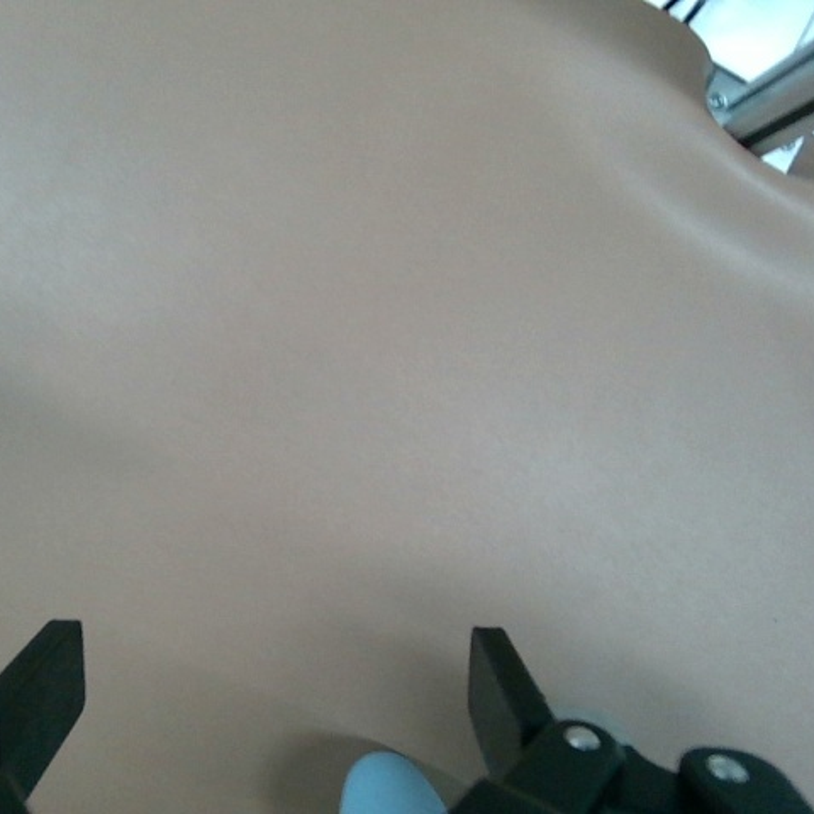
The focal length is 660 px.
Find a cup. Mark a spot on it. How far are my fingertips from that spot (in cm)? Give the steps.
Where the fingertips would meet: pixel (277, 662), depth ≈ 16.4 cm
Cup: pixel (390, 789), depth ≈ 40.4 cm
Ahead = object depth − fingertip depth = 40.4 − 16.4 = 24.0 cm
Right of the fingertips ≈ 5.5 cm
Down from the fingertips ≈ 17.0 cm
Straight-line distance = √(ahead² + right² + down²) = √(24.0² + 5.5² + 17.0²) = 29.9 cm
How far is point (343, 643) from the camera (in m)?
0.459
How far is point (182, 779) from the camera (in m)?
0.455
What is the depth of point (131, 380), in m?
0.447
